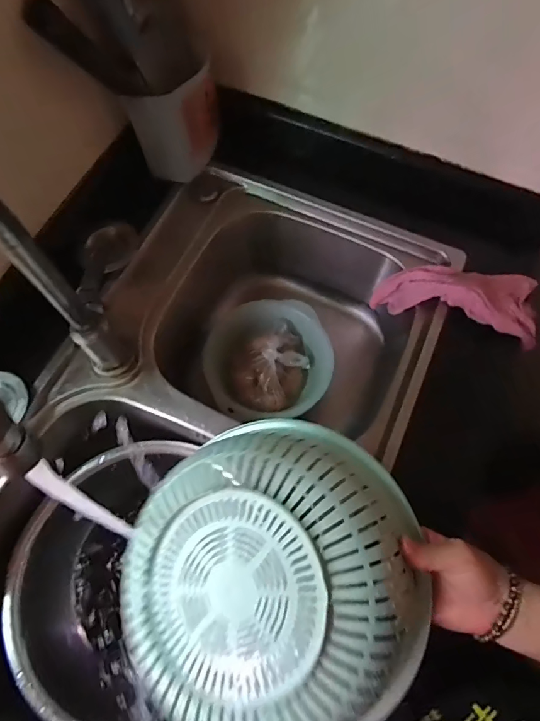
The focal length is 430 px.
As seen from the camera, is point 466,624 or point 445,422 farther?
point 445,422

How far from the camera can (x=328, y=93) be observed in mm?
627

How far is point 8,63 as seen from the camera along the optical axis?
1.441 feet

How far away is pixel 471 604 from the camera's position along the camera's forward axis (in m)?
0.339

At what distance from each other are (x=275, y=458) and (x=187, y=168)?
460 millimetres

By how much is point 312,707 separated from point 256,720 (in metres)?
0.041

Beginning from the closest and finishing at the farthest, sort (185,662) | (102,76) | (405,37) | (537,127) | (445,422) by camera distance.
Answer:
(185,662) → (102,76) → (405,37) → (537,127) → (445,422)

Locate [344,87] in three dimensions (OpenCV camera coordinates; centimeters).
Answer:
(10.6, -38.8, 61.6)

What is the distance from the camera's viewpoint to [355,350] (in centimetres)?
74.6

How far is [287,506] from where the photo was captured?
12.55 inches

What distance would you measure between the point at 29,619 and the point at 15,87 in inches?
23.18

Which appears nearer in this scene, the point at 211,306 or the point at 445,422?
the point at 211,306

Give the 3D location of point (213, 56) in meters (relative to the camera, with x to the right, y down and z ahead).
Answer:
(-0.078, -0.420, 0.598)

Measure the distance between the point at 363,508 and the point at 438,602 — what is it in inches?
4.34

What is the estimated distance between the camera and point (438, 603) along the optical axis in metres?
0.354

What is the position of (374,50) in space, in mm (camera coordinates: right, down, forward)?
(139, -410, 573)

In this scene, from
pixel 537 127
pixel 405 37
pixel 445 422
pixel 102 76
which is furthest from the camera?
pixel 445 422

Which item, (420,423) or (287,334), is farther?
(420,423)

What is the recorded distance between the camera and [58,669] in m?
0.497

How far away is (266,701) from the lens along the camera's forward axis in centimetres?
29.5

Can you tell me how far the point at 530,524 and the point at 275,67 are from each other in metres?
0.999

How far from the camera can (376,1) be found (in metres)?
0.537

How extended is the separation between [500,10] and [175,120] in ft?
1.336
